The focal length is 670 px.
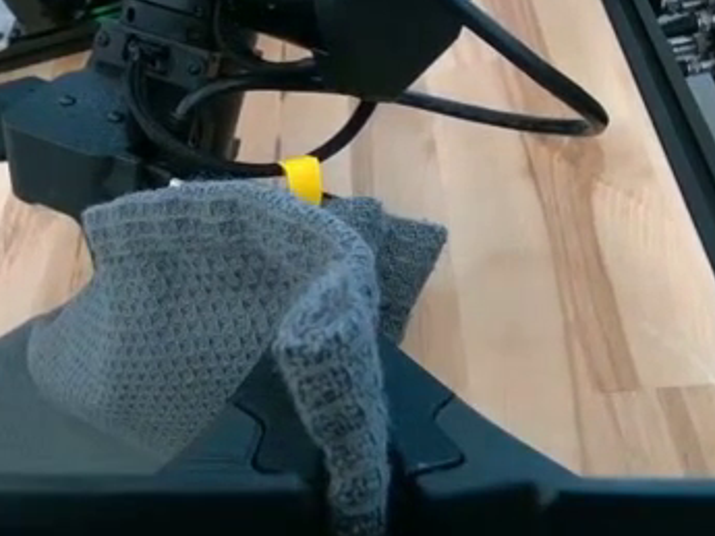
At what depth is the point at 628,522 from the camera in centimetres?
3.7

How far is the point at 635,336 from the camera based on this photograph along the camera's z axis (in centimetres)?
27.8

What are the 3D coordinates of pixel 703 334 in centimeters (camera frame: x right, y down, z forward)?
(12.8, 2.4, 27.3)

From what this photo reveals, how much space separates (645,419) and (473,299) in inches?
3.09

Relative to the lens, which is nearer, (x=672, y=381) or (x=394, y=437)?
(x=394, y=437)

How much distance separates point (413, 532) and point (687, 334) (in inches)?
9.45

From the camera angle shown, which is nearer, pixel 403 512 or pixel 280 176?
pixel 403 512

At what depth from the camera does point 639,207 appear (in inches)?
12.17

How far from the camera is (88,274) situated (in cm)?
35.6

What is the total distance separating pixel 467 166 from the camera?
343mm

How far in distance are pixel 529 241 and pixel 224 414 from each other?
259 mm

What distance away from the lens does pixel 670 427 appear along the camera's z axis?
0.842 feet

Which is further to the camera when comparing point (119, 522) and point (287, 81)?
point (287, 81)

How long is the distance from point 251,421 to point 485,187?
0.28 metres

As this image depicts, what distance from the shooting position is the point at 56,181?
22.0cm

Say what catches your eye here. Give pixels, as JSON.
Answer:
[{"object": "yellow tag", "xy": [303, 179]}]

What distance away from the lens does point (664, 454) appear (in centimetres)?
25.2

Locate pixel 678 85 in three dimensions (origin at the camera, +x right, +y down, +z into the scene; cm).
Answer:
(15.2, -8.8, 34.3)
